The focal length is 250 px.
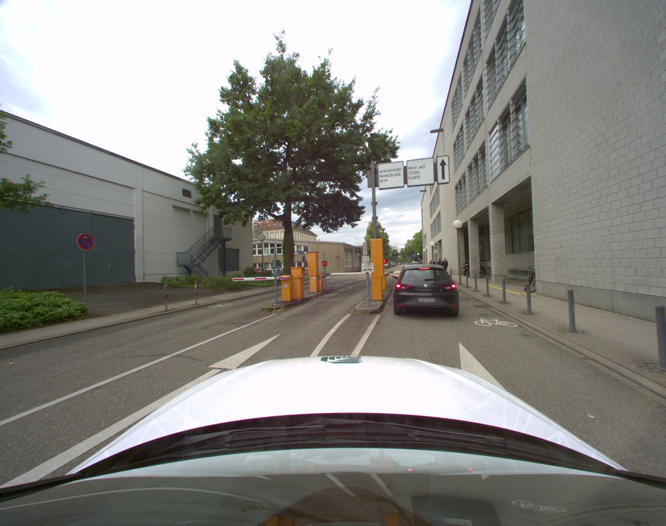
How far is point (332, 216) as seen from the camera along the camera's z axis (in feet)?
83.7

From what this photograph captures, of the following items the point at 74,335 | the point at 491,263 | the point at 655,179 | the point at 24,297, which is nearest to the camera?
the point at 655,179

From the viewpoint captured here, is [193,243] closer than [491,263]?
No

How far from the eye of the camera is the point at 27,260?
1185 centimetres

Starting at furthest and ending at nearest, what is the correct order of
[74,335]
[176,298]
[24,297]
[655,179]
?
1. [176,298]
2. [24,297]
3. [74,335]
4. [655,179]

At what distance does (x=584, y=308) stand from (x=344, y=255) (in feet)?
116

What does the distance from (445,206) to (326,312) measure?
96.7ft

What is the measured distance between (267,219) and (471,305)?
14318 millimetres

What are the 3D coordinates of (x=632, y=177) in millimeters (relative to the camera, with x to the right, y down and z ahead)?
(6627, -1861, 5600)

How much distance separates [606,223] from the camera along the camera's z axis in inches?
253

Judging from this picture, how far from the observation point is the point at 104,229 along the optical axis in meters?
14.9

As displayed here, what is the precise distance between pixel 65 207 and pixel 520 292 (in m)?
22.6

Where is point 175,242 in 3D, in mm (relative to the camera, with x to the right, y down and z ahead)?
(-12604, -1454, 19366)

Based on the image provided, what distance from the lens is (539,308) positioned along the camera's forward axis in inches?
281

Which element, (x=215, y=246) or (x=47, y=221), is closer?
(x=47, y=221)

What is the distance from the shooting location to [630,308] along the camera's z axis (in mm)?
5812

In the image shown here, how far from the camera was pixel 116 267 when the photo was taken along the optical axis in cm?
1544

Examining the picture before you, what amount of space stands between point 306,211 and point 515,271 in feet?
62.7

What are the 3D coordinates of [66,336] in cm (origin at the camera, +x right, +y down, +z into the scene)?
(-683, 187, 628)

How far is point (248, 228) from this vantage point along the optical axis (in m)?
28.1

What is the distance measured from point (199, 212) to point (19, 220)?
35.2 feet

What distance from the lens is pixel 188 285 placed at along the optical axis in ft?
53.1

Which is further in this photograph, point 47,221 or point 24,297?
point 47,221
